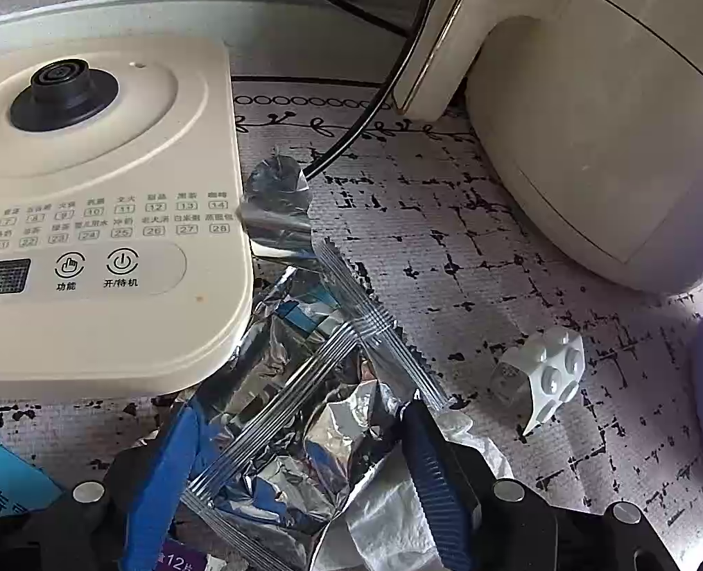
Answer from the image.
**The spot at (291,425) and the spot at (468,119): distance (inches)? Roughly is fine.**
10

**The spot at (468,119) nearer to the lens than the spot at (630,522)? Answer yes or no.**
no

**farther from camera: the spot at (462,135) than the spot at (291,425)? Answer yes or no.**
yes

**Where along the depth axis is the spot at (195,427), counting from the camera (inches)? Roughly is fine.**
4

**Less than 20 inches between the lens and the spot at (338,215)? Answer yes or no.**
yes

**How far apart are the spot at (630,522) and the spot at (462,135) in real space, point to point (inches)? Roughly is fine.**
10

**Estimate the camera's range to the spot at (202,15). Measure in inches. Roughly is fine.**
9

